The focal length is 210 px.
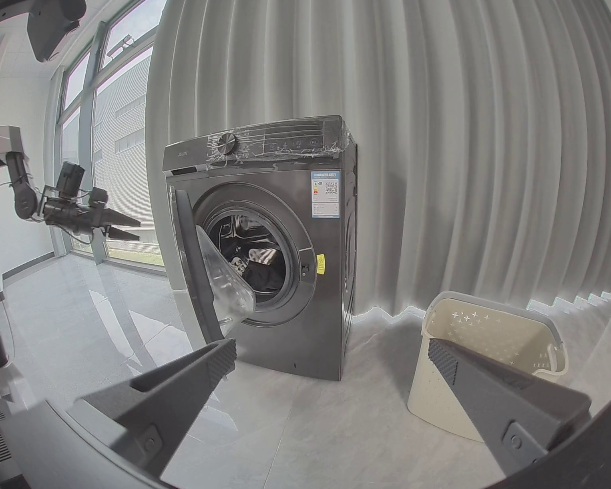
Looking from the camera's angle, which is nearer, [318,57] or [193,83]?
[318,57]

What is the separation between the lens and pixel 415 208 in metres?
0.82

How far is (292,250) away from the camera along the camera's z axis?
556mm

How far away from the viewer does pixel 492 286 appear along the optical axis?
80.4cm

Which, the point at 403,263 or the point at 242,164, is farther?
the point at 403,263

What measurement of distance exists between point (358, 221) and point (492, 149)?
0.69 metres

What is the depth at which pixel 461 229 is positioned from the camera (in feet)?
2.54

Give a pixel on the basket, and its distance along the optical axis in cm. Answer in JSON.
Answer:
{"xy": [433, 397], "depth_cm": 42.4}

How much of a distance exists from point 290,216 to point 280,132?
205 millimetres

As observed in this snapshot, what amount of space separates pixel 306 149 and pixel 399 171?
530 mm

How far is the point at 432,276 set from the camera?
89.2cm

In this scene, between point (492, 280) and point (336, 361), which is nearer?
point (336, 361)

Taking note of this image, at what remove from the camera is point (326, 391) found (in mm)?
647

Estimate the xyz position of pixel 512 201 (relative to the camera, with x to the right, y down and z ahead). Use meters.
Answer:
(0.936, -0.192, 0.655)

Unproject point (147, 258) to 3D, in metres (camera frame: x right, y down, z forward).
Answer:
(-1.582, 0.150, 1.835)

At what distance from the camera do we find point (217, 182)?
553 millimetres

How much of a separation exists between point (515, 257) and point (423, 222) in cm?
53.3

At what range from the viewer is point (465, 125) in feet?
2.02
